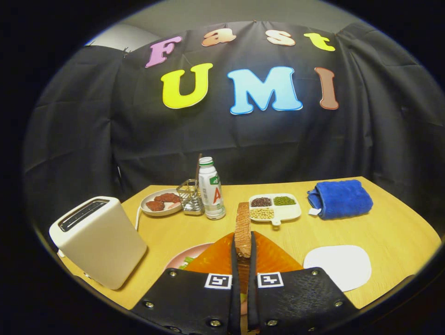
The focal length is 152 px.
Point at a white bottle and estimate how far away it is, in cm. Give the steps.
Location: (211, 188)
Endpoints: (198, 190), (220, 186)
Size in pixels = √((220 − 198)² + (190 − 186)²) = 22 px
True size ≈ 6.2 cm
Depth = focal length × true size / size in pixels = 152 × 6.2 / 22 = 42.8 cm
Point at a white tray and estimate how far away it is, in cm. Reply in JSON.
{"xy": [338, 266], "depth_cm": 19.9}
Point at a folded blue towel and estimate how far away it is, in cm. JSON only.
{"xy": [340, 199], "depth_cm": 36.0}
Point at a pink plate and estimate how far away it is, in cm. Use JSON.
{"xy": [188, 252], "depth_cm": 25.5}
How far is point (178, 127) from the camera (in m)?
0.72
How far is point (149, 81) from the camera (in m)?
0.65
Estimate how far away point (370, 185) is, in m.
0.54
